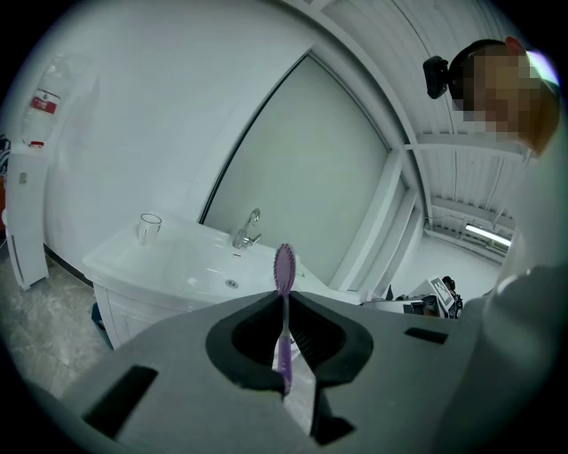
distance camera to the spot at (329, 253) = 1.398 meters
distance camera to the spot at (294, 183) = 1.001 meters
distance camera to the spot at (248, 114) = 0.597 meters
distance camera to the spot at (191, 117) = 0.484 meters
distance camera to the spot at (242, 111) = 0.579 meters
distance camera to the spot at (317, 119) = 0.921 meters
